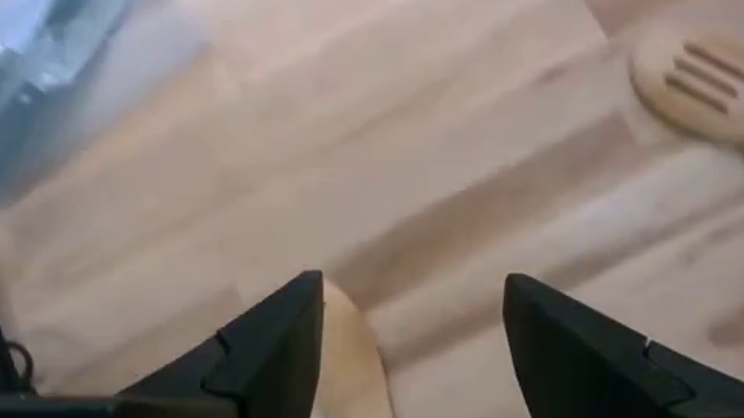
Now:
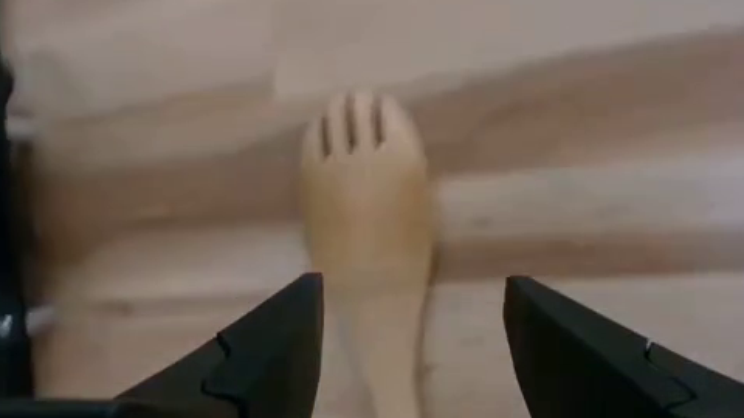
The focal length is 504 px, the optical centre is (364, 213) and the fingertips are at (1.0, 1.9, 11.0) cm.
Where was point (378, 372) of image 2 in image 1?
out of view
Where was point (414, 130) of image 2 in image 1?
[339, 289]
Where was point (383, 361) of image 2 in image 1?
out of view
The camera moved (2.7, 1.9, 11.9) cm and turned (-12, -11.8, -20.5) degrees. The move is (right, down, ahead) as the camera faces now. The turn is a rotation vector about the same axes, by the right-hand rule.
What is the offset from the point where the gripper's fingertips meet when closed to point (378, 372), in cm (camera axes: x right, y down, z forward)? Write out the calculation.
Match in image 1: out of view, so can't triangulate
Estimated depth ≈ 22.5 cm
Right of the camera = (x − centre x) × depth / focal length = (378 − 364) × 22.5 / 504 = 0.6 cm
Down from the camera = (y − centre y) × depth / focal length = (372 − 213) × 22.5 / 504 = 7.1 cm
Offset = (right, down, depth) − fingertips = (0.6, 7.1, 22.5) − (1.0, 1.9, 11.0) = (-0.4, 5.2, 11.5) cm
Would the fingertips close on that exact spot? no
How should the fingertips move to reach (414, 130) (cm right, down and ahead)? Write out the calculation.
Match in image 1: (339, 289)
Lens distortion: small
Without the rotation = (339, 289) rotated by (12, 11.8, 20.5) degrees = (435, 190)
Shift in y = 190 − 130 = 60 px
Pixels from centre = 190 − 213 = -23 px
Depth = (focal length × move down − pixels from centre × move ahead) / shift = (504 × 1.9 − (-23) × 11.9) / 60 = (957.6 − (-273.7)) / 60 = 1231.3 / 60 = 20.5 cm
Right of the camera = (x − centre x) × depth / focal length = (414 − 364) × 20.5 / 504 = 2.0 cm
Down from the camera = (y − centre y) × depth / focal length = (130 − 213) × 20.5 / 504 = -3.4 cm
Offset = (right, down, depth) − fingertips = (2.0, -3.4, 20.5) − (1.0, 1.9, 11.0) = (1.0, -5.3, 9.5) cm
Would the fingertips close on that exact spot? no
